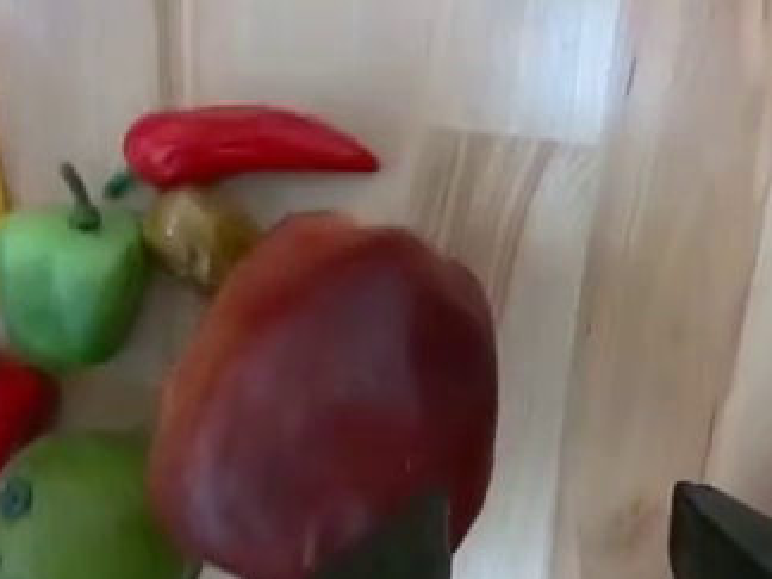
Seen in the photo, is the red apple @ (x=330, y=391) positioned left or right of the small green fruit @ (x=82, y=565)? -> right
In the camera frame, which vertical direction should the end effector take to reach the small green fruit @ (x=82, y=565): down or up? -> down
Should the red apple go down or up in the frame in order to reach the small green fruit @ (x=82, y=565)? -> down
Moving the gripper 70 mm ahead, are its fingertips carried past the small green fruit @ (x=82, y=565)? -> yes
